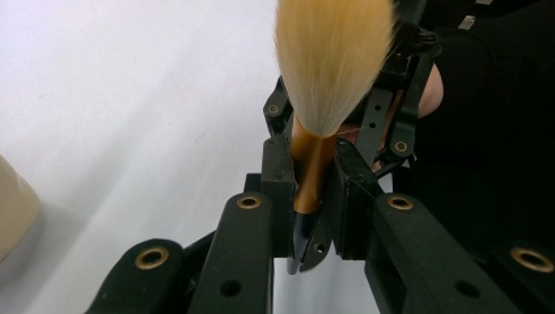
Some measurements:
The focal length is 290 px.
Operator: In terms of distance from the camera, by what margin does the spot at (474, 67) exceed the spot at (329, 143)? Report lengths in millimeters. Reply in plain English.
Robot: 151 millimeters behind.
Operator: From where the camera sits, does the gold ferrule located at (309, 177) lie nearer than the spot at (107, 224)?
Robot: yes
Operator: Which one is deeper in the image, the spot at (469, 223) or the spot at (238, 22)? Reply in plain English.
Robot: Probably the spot at (238, 22).
Operator: Compute the depth of the spot at (238, 42) in camera coordinates. Report lengths in millimeters. Reply in plain English.
Robot: 380 millimeters.
Operator: How much distance separates the camera from the spot at (284, 251)? Report lengths in millimeters. Reply in plain English.
Robot: About 84 millimeters.
